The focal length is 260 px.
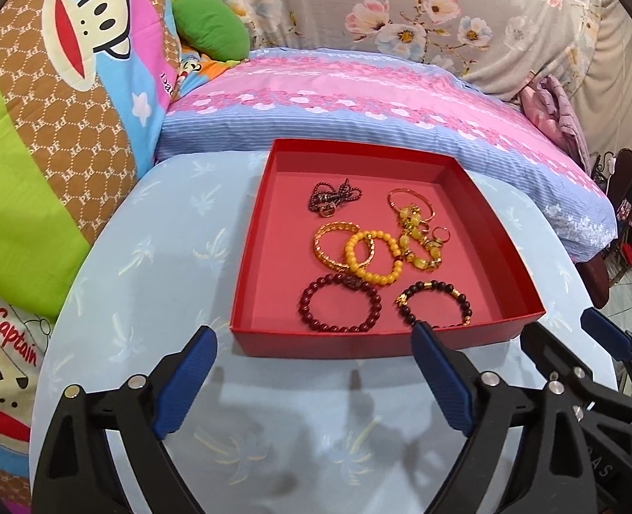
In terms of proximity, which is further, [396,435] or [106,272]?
[106,272]

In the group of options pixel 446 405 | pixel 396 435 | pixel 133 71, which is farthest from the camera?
pixel 133 71

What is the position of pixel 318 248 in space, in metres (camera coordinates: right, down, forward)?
(0.002, -0.008, 0.238)

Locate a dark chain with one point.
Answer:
(333, 196)

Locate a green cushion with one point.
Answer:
[210, 28]

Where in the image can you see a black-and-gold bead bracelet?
(435, 303)

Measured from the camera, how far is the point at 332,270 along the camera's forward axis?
0.758 feet

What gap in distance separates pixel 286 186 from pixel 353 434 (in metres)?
0.26

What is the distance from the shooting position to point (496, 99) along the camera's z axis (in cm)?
81.2

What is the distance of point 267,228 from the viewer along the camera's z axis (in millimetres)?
259

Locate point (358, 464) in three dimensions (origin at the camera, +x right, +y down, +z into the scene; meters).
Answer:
(0.028, 0.137, 0.133)

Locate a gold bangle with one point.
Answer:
(335, 247)

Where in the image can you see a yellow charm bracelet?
(419, 242)

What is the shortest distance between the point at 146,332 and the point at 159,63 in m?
0.49

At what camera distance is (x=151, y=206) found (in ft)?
0.91

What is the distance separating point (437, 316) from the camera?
205mm

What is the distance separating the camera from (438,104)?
0.53m

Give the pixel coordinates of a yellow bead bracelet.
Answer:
(374, 257)

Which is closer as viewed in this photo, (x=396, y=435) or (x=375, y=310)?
(x=396, y=435)

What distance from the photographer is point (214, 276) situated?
220 mm

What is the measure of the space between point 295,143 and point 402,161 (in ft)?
0.45

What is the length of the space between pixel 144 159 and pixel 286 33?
0.91 m

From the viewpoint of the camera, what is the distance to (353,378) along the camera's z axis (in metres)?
0.17
